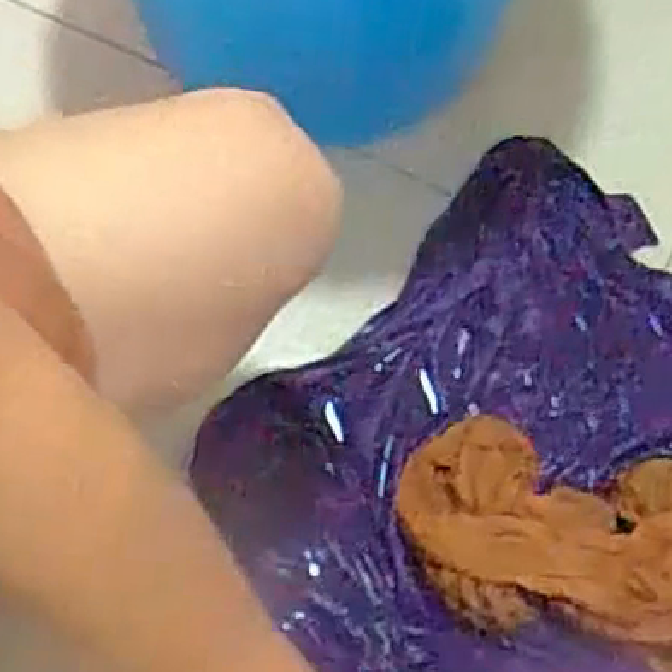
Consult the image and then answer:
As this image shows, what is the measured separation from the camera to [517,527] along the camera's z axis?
25.88 inches

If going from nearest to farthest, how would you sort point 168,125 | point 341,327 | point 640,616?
point 168,125, point 640,616, point 341,327

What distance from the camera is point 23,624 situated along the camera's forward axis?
2.151 ft

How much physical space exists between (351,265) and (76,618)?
39.5 centimetres

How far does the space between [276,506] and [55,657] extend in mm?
150

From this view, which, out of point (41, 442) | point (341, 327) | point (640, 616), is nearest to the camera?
point (41, 442)

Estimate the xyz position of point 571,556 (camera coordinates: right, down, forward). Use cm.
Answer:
(13.4, 12.5, 64.7)

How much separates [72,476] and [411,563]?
36.0 centimetres

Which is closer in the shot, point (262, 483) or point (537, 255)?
point (262, 483)

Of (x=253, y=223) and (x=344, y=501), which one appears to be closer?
(x=253, y=223)

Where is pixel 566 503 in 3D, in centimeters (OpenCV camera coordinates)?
(13.6, 9.9, 66.9)

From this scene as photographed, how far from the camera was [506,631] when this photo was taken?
0.66 m

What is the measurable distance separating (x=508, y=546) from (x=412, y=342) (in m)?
0.14

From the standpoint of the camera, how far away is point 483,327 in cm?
73.2

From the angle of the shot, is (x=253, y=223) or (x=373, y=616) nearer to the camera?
(x=253, y=223)

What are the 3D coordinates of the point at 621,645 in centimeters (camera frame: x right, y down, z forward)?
(16.9, 18.3, 67.4)

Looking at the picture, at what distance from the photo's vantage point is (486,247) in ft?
2.44

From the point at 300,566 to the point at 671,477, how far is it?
0.23 m

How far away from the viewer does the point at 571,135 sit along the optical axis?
0.77 m

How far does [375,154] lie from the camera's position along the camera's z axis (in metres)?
0.75

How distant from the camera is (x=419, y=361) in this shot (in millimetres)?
721

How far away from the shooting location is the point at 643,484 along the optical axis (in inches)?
26.62

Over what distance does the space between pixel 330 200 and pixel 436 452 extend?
10.27 inches
